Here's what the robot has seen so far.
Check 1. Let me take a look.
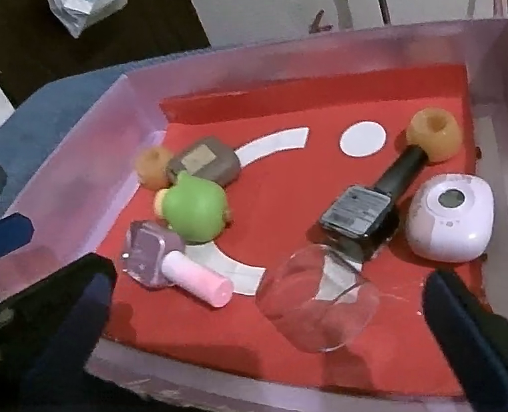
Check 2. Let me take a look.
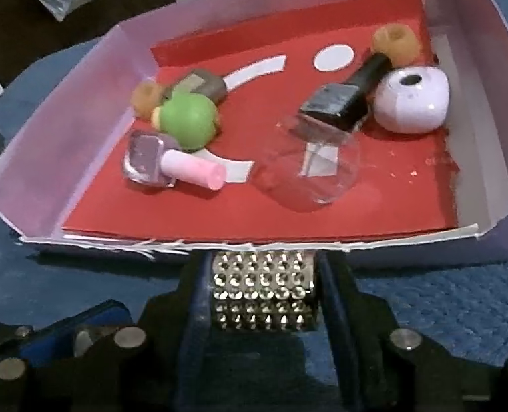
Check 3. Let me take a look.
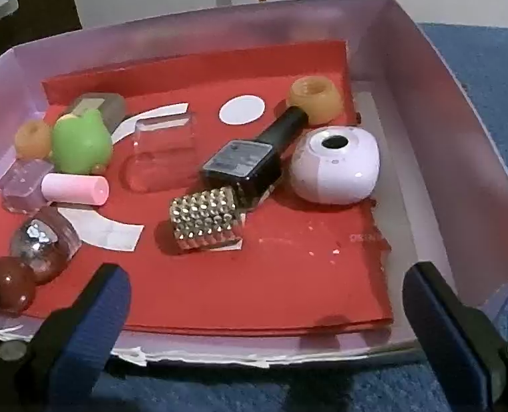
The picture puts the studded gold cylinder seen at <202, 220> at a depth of 7.2 inches.
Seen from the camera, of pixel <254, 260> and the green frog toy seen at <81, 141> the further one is the green frog toy seen at <81, 141>.
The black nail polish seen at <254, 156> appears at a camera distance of 8.2 inches.
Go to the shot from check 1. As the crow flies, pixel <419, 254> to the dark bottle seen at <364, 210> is 1.5 inches.
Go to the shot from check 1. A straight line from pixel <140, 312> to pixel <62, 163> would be 5.2 inches long.
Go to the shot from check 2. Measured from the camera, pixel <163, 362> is 3.1 inches away.
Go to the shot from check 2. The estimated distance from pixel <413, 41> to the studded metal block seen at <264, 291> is 8.8 inches.
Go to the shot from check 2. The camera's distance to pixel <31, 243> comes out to 8.9 inches.
